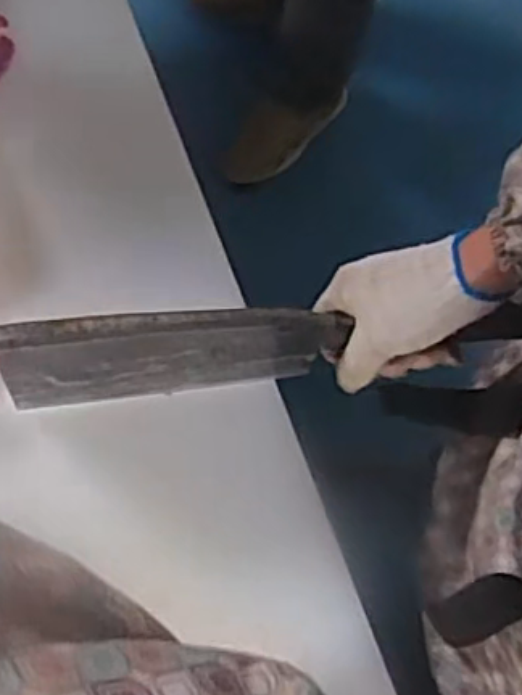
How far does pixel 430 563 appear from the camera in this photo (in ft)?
2.52

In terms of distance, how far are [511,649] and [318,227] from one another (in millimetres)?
1155

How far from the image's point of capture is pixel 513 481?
0.59m

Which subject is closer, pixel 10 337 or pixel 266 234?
pixel 10 337

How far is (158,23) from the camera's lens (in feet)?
5.24

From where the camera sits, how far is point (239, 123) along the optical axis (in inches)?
62.10

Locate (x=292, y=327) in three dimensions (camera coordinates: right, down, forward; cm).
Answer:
(2.1, -1.4, 64.0)

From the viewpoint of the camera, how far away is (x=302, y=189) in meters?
1.65

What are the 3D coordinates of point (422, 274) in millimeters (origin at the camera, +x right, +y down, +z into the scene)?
(106, -48, 614)

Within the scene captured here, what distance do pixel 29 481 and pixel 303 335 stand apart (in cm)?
25.2

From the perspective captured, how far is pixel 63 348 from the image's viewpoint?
1.953 feet

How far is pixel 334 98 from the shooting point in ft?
5.28

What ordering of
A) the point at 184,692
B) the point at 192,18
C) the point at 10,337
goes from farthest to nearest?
the point at 192,18 → the point at 10,337 → the point at 184,692

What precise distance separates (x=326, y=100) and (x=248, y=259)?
0.30 metres

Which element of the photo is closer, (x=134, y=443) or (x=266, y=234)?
(x=134, y=443)

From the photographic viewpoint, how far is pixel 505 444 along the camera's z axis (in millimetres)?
609

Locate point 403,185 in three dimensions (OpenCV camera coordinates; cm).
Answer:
(25.7, -29.3, 168.7)

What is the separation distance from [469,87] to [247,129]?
0.41m

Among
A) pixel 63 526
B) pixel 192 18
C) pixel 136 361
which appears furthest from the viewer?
pixel 192 18

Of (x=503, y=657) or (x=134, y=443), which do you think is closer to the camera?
(x=503, y=657)

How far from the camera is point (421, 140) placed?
1.66 m

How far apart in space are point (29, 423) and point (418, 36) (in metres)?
1.19

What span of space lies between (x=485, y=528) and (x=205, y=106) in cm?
110.8
